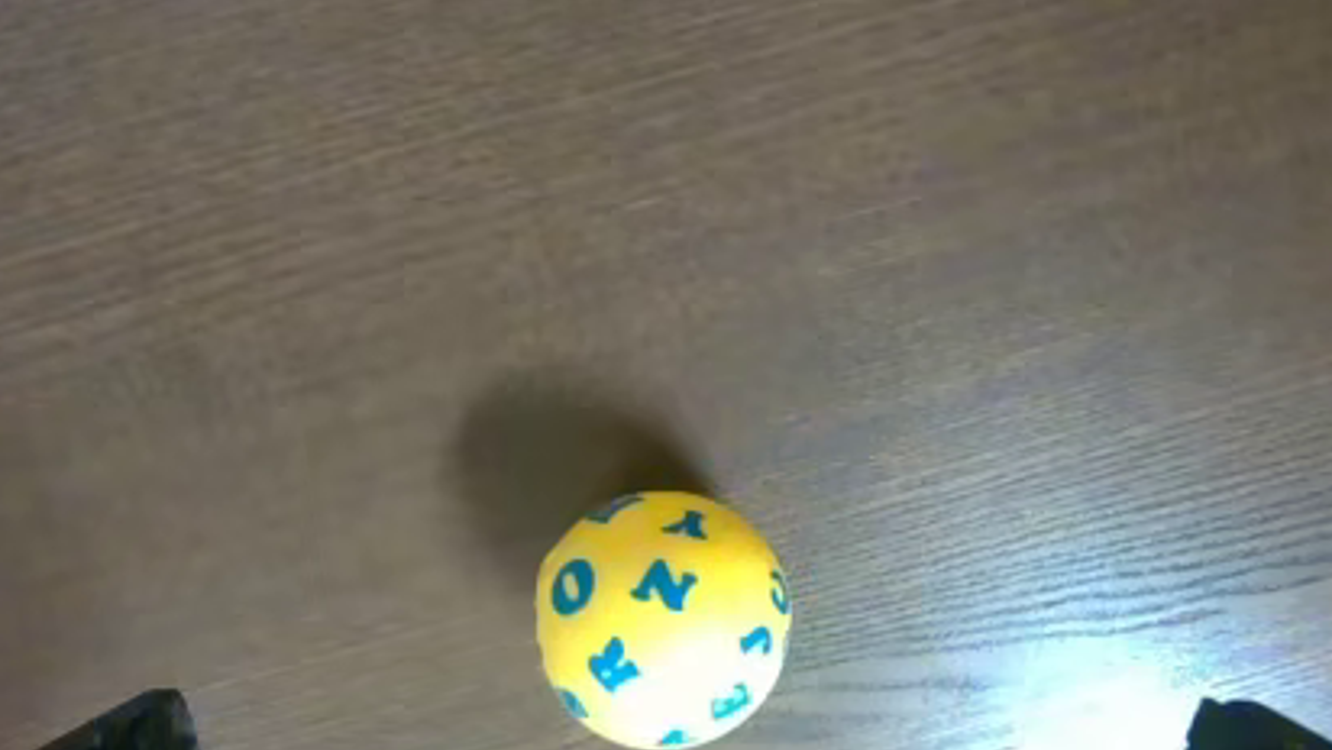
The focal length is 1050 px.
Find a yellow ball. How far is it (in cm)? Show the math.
Location: (661, 583)
Edge pixels: (664, 492), (664, 748)
Apparent size = 748 - 492 = 256 px
Physical size ≈ 6.1 cm
Distance = focal length × physical size / apparent size = 1050 × 6.1 / 256 = 25.0 cm
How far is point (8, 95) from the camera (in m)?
0.28
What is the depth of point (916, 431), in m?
0.31
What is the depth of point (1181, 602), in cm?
32.2
